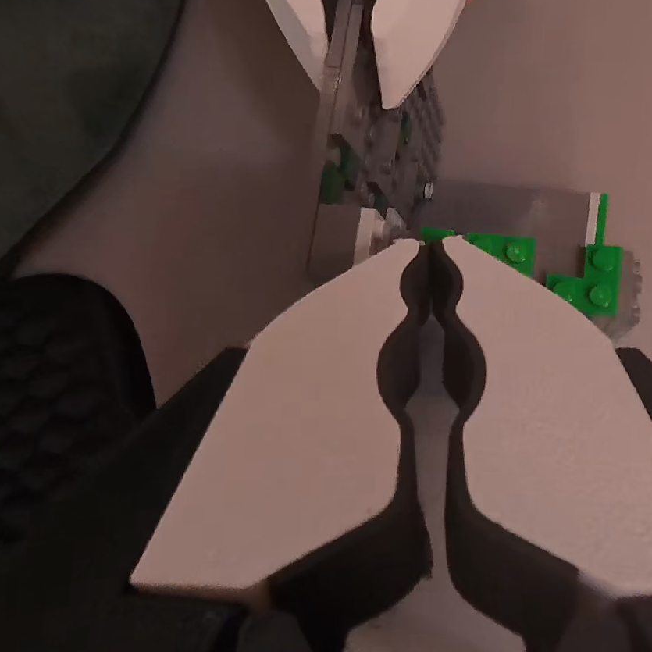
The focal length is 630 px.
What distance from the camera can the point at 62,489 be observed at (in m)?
0.280

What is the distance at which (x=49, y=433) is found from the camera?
0.285 meters

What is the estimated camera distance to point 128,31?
0.911ft

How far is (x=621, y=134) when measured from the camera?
23.9 cm

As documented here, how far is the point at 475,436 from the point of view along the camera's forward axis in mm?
80

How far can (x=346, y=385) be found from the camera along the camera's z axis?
9.1 cm

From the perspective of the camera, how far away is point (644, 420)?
3.07 inches

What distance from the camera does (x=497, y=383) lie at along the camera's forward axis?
8.7cm

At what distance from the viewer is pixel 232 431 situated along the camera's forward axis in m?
0.086
